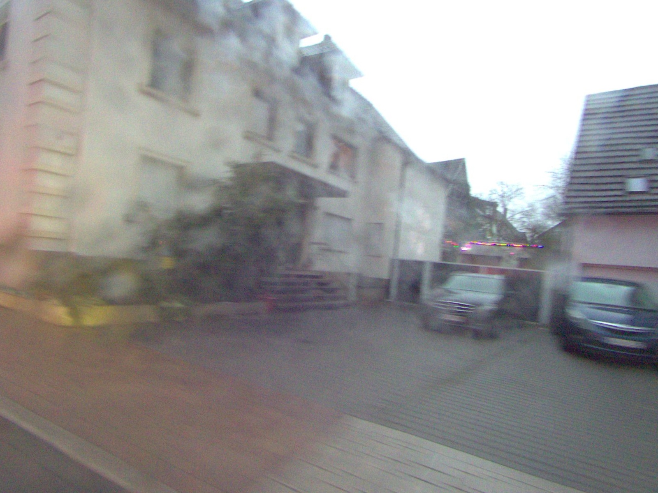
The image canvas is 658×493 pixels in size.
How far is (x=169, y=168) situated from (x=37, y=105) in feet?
9.06

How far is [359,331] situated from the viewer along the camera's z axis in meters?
8.39

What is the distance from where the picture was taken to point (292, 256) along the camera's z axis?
44.3 feet

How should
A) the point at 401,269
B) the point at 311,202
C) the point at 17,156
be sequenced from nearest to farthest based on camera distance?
the point at 17,156 → the point at 311,202 → the point at 401,269

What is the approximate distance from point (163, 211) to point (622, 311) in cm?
960

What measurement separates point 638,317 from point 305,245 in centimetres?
876

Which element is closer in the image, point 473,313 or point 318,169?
point 473,313

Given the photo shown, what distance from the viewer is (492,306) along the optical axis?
9.41m

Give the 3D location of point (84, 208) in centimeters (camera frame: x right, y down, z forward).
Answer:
(-466, -70, 749)

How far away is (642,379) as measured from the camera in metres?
7.23

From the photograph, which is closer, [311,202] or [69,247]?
[69,247]

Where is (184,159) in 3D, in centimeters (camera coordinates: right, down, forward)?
(-337, -196, 932)

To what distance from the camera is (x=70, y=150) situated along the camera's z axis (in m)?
7.23

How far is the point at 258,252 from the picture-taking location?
8548 millimetres

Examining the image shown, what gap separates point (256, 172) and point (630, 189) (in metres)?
12.9

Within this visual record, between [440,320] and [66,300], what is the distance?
7.53 metres

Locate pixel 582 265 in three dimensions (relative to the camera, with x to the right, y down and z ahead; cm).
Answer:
(875, 63, 1456)

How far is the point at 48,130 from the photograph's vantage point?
22.7ft

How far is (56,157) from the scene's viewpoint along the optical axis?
7052mm

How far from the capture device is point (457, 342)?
911cm

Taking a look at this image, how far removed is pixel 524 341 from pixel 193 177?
869cm

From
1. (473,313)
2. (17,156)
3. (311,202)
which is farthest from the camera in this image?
(311,202)
